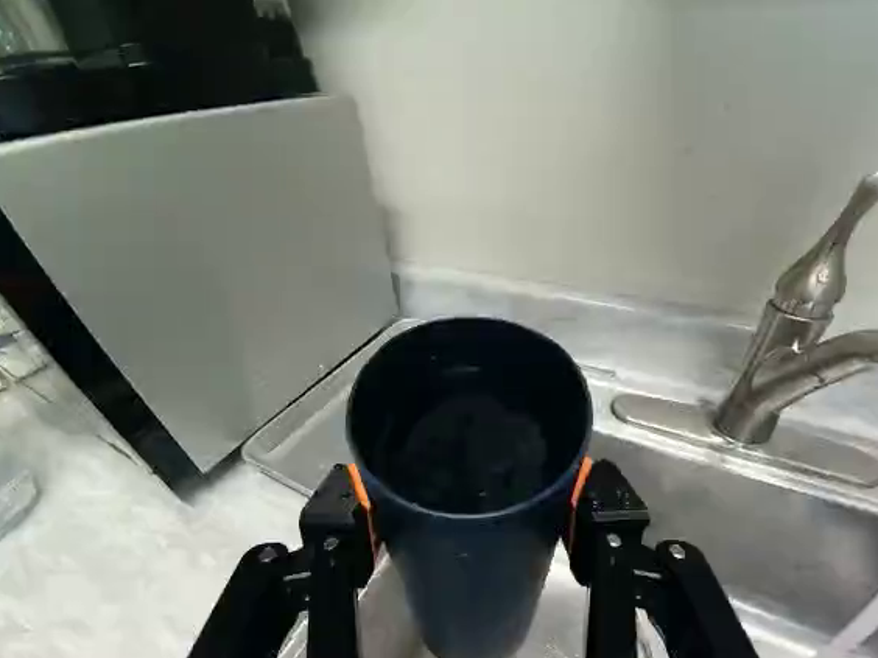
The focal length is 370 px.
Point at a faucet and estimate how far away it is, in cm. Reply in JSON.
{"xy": [788, 364], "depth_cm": 30.2}
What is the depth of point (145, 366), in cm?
31.0
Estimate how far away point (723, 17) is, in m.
0.308
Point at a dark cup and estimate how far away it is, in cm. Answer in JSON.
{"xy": [470, 411], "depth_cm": 17.5}
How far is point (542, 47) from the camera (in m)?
0.378
